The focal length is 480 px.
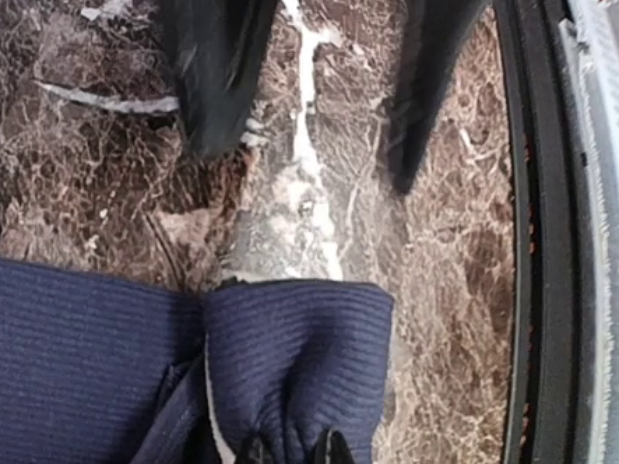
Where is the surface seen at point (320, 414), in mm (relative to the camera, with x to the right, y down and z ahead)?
(3, 38, 95)

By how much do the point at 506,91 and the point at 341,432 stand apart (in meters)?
0.179

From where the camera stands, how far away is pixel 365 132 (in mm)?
165

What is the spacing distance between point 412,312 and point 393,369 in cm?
2.0

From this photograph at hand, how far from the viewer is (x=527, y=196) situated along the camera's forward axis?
19.4 cm

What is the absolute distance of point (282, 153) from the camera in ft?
0.491

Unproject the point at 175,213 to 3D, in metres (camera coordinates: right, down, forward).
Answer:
(-0.037, -0.005, 0.131)

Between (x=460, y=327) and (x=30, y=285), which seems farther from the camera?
(x=460, y=327)

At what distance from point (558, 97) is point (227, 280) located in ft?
0.661

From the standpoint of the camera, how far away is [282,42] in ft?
0.527

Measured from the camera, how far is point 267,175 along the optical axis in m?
0.145

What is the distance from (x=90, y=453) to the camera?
0.331ft

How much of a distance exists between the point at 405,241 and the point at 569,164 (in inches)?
4.65

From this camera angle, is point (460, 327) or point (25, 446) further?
point (460, 327)

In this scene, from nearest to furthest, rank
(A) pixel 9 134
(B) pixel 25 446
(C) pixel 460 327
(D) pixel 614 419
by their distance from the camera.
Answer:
(B) pixel 25 446 → (A) pixel 9 134 → (C) pixel 460 327 → (D) pixel 614 419

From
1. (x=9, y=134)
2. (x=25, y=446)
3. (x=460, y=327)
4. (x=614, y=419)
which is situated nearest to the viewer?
(x=25, y=446)

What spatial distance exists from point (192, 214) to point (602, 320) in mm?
188

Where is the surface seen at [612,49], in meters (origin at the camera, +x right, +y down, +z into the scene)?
(0.217, -0.124, 0.276)

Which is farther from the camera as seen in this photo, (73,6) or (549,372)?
(549,372)

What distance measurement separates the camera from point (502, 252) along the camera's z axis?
17.9 cm

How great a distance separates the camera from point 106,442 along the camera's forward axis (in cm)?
10.3

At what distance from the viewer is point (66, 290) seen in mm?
108

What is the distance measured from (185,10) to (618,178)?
0.246 m
